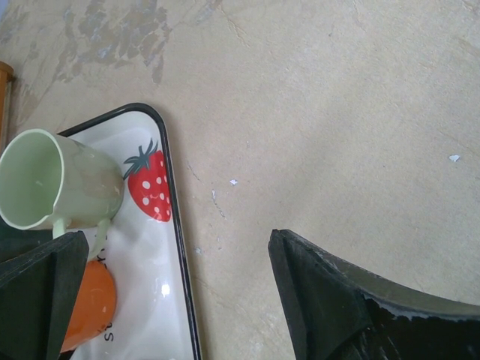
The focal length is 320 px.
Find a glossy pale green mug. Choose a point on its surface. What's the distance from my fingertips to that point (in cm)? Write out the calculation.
Where the fingertips would meet: pixel (179, 237), depth ≈ 14.8 cm
Glossy pale green mug: pixel (35, 194), depth ≈ 31.3 cm
Ahead = object depth − fingertip depth = 31.3 − 14.8 = 16.5 cm
Right of the fingertips ≈ -14.9 cm
Down from the fingertips ≈ -1.4 cm
Total distance = √(ahead² + right² + down²) = √(16.5² + (-14.9)² + (-1.4)²) = 22.3 cm
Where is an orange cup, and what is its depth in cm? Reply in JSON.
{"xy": [94, 305], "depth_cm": 29.3}
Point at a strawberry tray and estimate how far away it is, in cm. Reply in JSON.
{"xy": [150, 331], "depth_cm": 29.9}
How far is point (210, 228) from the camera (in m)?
0.29
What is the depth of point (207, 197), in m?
0.30
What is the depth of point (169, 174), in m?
0.30
